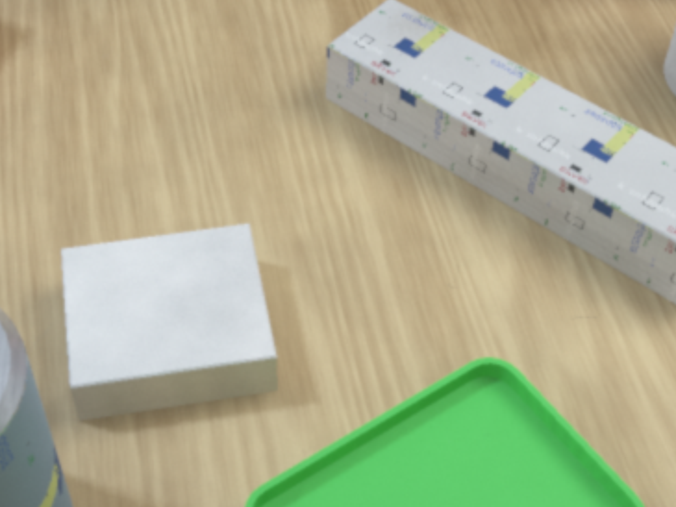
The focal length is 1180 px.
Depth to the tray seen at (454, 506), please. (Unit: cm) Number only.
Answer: 43.7
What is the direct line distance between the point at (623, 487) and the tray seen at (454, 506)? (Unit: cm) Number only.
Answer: 6.1
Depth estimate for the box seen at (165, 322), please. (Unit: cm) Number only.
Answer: 46.0
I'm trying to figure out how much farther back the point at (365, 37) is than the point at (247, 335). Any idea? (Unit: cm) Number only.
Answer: 9.9
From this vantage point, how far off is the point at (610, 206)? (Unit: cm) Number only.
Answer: 49.3
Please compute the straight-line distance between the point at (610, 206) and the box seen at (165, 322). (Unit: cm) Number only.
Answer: 18.8
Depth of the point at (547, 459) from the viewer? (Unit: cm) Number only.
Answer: 45.1
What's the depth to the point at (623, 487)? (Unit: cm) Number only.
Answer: 43.4
